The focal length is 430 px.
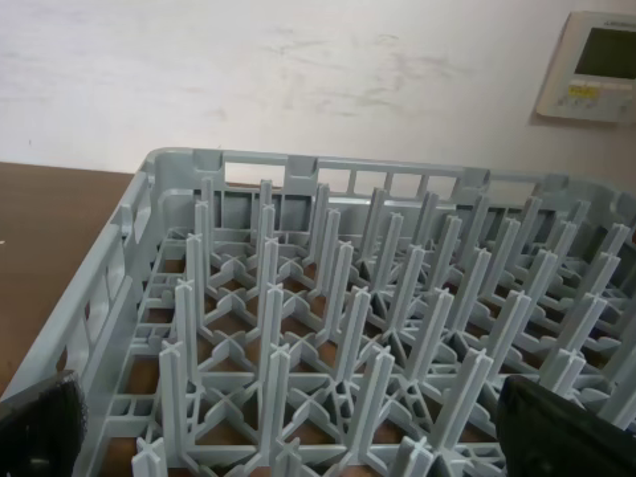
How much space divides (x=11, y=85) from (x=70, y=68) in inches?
3.41

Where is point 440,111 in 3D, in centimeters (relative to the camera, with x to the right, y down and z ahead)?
(16.6, -17.3, 59.7)

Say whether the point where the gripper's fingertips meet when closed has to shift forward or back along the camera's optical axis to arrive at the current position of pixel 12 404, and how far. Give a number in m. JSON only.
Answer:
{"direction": "back", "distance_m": 0.024}

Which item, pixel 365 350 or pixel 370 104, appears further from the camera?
pixel 370 104

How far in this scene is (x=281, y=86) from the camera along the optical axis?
562 mm

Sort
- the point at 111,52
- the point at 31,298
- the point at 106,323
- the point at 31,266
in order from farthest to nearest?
the point at 111,52, the point at 31,266, the point at 31,298, the point at 106,323

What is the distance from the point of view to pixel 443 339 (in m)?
0.358

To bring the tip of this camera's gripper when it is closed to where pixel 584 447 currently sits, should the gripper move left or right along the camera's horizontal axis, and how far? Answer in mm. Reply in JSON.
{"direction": "right", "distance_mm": 49}

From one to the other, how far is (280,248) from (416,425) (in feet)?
0.741

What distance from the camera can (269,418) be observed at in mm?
234

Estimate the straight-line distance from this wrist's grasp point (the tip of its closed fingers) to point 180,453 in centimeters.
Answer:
17.8

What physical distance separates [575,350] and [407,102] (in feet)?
1.239

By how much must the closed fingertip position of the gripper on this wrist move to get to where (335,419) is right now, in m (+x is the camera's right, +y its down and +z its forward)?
(0.017, 0.079, 0.177)

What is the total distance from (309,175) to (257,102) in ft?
0.574

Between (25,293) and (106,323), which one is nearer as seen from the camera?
(106,323)

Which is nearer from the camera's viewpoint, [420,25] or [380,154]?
[420,25]

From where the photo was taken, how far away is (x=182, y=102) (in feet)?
1.838

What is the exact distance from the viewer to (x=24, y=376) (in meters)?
0.168

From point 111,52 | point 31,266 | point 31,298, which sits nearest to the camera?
point 31,298

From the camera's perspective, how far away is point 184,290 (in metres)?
0.256

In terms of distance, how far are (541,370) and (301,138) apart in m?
0.404

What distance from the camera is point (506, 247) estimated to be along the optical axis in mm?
415

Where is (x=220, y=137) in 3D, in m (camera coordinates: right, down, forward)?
(-0.136, -0.140, 0.587)

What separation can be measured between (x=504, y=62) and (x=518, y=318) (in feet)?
1.349

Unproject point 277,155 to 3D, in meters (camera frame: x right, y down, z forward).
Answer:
(-0.044, -0.088, 0.453)

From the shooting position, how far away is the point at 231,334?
0.331 meters

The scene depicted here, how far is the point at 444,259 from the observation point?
1.353 feet
